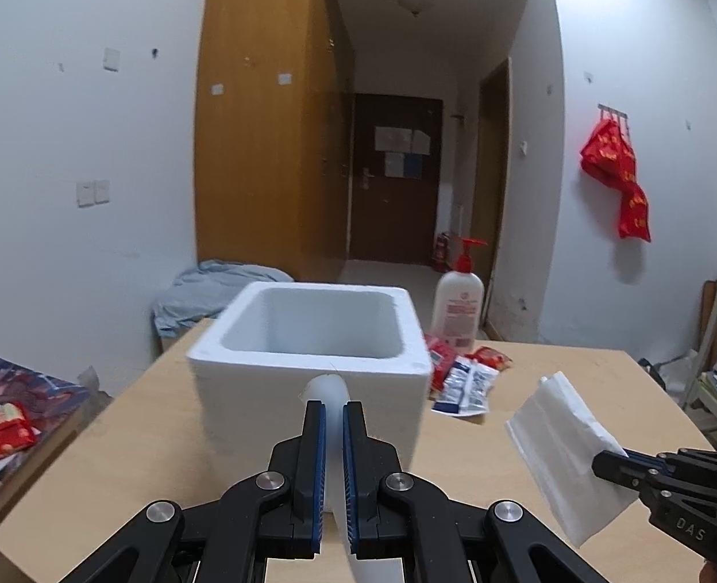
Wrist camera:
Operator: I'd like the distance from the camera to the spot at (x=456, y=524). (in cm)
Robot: 6.2cm.
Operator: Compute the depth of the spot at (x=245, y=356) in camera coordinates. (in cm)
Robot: 23.5cm.
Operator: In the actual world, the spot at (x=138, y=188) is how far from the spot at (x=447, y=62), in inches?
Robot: 150.4in.
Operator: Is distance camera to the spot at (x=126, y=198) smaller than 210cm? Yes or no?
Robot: Yes.
